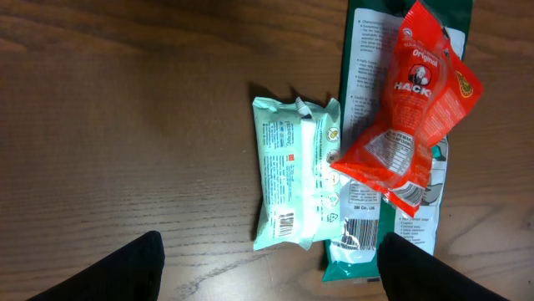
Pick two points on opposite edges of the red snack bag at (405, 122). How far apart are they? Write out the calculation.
True size ~ 14.6 cm
Edge pixels: (370, 187), (450, 43)
Size in the image = sqrt((450 - 370)**2 + (187 - 43)**2) = 165 px
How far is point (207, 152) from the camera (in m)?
0.229
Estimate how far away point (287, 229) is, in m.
0.232
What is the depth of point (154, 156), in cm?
21.8
